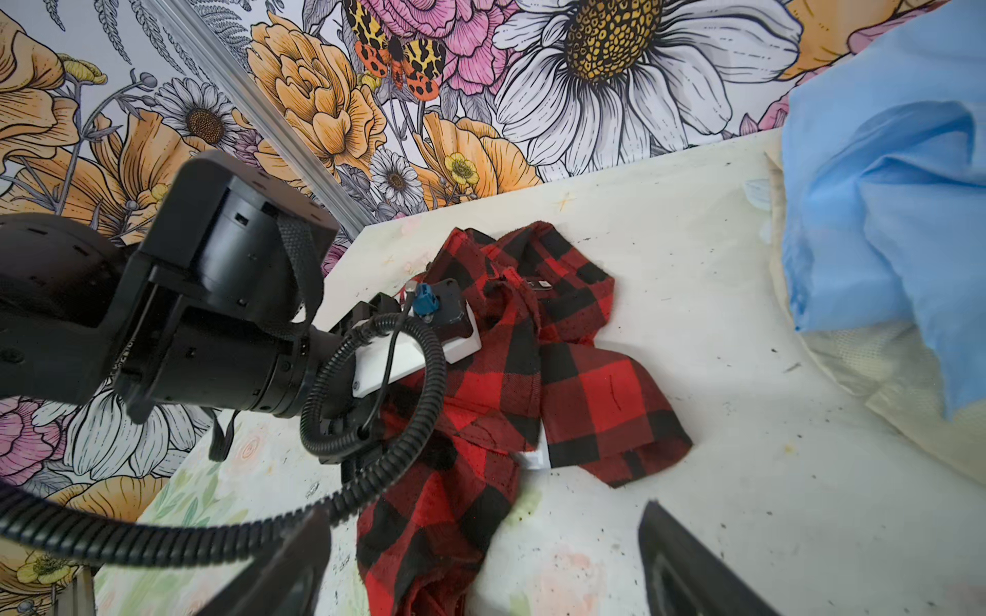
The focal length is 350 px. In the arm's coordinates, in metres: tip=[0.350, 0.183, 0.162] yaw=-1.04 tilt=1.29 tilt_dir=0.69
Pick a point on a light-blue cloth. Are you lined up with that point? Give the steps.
Light-blue cloth: at (885, 133)
Where the gripper would land if lowered vertically: (618, 604)
Gap right in the picture ≈ 0.209 m
Gap up in the picture ≈ 0.166 m
Picture right, in the arm's axes = (cos(yaw), sin(yaw)) = (cos(-1.04), sin(-1.04)) = (0.506, -0.862)
Picture up, in the arm's axes = (-sin(yaw), cos(yaw)) = (0.862, 0.506)
Move = gap right × picture right + gap up × picture up = 0.209 × (0.506, -0.862) + 0.166 × (0.862, 0.506) = (0.249, -0.096) m
Target = tip + move = (0.350, 0.183) + (0.249, -0.096) = (0.599, 0.087) m
Length of the move = √(0.249² + (-0.096)²) = 0.267 m
Lined up (within 0.02 m)? 0.267 ≥ 0.02, so no
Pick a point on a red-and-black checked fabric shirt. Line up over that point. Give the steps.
Red-and-black checked fabric shirt: at (539, 375)
Where the gripper would land if lowered vertically: (618, 604)
Gap right in the picture ≈ -0.010 m
Gap up in the picture ≈ 0.115 m
Picture right, in the arm's axes = (cos(yaw), sin(yaw)) = (cos(-1.04), sin(-1.04)) = (0.506, -0.862)
Picture up, in the arm's axes = (-sin(yaw), cos(yaw)) = (0.862, 0.506)
Move = gap right × picture right + gap up × picture up = -0.010 × (0.506, -0.862) + 0.115 × (0.862, 0.506) = (0.094, 0.067) m
Target = tip + move = (0.350, 0.183) + (0.094, 0.067) = (0.444, 0.250) m
Length of the move = √(0.094² + 0.067²) = 0.115 m
Lined up before the move (within 0.02 m)? 0.115 ≥ 0.02, so no
